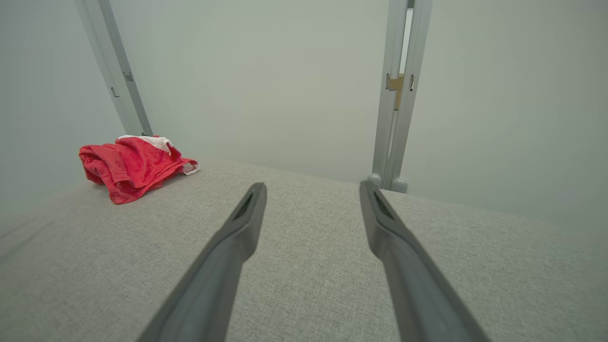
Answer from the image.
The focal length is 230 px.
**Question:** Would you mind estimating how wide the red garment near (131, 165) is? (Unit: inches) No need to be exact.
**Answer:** The red garment near (131, 165): about 6 in.

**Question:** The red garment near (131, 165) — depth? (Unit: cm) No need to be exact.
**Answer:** I'd say 37 cm.

